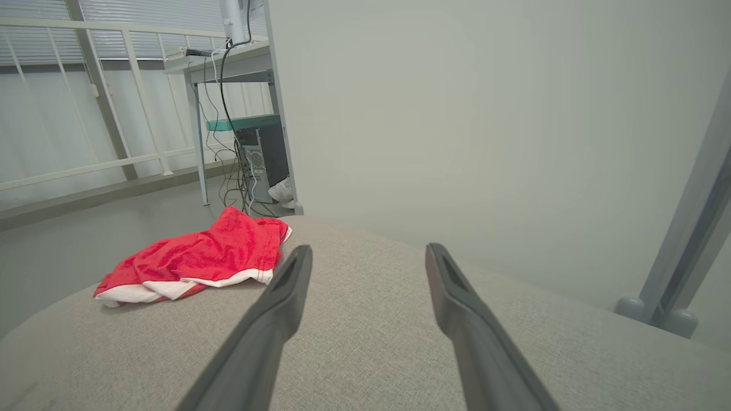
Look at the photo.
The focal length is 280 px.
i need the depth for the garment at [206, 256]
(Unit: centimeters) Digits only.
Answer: 36.9
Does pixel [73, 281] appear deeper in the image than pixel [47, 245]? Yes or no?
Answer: no
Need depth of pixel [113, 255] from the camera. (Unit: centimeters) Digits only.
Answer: 126.6
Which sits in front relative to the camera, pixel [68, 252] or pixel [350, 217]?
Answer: pixel [350, 217]
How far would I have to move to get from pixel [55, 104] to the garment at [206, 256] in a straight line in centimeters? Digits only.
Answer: 222.9
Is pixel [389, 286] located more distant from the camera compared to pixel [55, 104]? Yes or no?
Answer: no
